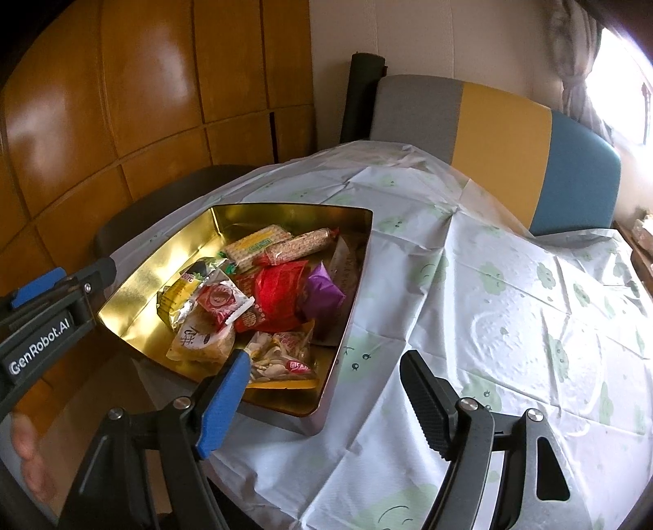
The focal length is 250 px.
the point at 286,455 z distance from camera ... 16.3 centimeters
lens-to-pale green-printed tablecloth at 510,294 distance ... 27.9 centimeters
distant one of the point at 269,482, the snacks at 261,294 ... the snacks at 261,294
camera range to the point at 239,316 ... 23.0 centimeters
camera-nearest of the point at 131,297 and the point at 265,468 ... the point at 265,468
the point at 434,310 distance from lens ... 26.2 centimeters
